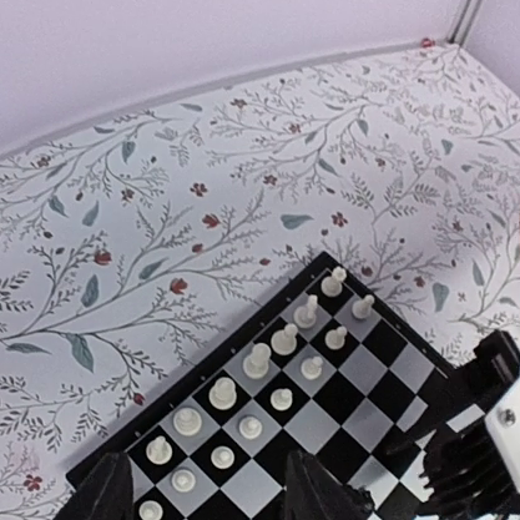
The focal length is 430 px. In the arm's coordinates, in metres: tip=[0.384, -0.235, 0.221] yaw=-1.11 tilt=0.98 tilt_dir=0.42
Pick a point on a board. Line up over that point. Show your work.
Board: at (377, 384)
Where the gripper would land: (196, 481)
Offset right in the picture ≈ 0.142 m
Offset up in the picture ≈ 0.067 m
Picture right, in the arm's axes = (cos(yaw), sin(yaw)) = (cos(-1.11), sin(-1.11)) = (0.445, -0.896)
Picture up, in the arm's axes = (-sin(yaw), cos(yaw)) = (0.896, 0.445)
Move = offset right × picture right + offset up × picture up = 0.142 × (0.445, -0.896) + 0.067 × (0.896, 0.445) = (0.123, -0.097) m
Goal = tip + move = (0.384, -0.235) + (0.123, -0.097) = (0.507, -0.332) m
Length of the move = √(0.123² + (-0.097)²) = 0.157 m
Lined up already (within 0.02 m)? 0.157 ≥ 0.02, so no
